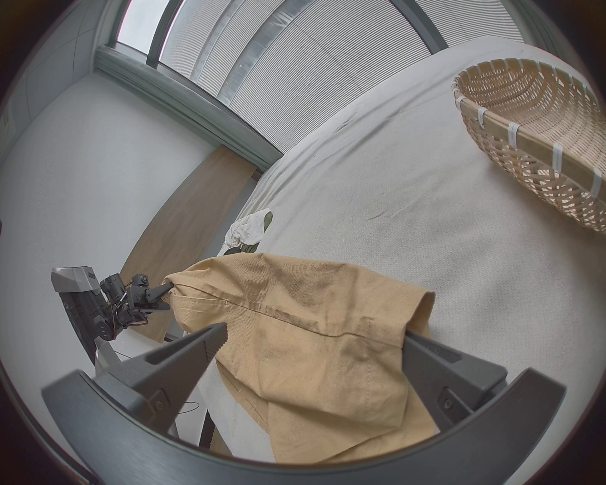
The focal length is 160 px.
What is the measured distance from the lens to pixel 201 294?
23.8cm

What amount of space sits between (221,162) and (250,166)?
268mm

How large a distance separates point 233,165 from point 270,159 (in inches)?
12.67

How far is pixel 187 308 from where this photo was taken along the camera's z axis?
0.218 metres

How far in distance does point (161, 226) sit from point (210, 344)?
3.709 feet

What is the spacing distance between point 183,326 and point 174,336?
896 millimetres

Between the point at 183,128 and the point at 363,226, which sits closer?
the point at 363,226

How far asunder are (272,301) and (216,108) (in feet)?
4.805

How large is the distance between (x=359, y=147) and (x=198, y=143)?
147.8cm

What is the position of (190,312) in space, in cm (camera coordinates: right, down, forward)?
(-17.9, 11.0, 21.7)

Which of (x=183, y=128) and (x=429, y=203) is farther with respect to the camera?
(x=183, y=128)

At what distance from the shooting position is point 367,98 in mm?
569

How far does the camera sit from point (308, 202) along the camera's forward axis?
15.90 inches

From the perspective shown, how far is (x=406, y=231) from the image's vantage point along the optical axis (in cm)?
17.0

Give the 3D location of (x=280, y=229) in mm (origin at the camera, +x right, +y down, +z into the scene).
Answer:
(-61, -40, 452)

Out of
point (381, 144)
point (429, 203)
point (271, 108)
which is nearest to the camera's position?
point (429, 203)

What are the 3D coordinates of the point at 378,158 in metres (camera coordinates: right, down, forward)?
(0.148, -0.165, 0.279)

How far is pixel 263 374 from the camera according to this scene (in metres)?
0.129

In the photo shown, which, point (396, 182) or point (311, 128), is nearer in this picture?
point (396, 182)

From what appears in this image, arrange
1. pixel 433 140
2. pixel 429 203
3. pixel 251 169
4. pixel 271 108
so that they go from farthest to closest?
pixel 251 169, pixel 271 108, pixel 433 140, pixel 429 203

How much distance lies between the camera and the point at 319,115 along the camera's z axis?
988 mm

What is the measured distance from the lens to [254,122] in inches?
44.14

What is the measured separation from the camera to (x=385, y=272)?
6.65 inches
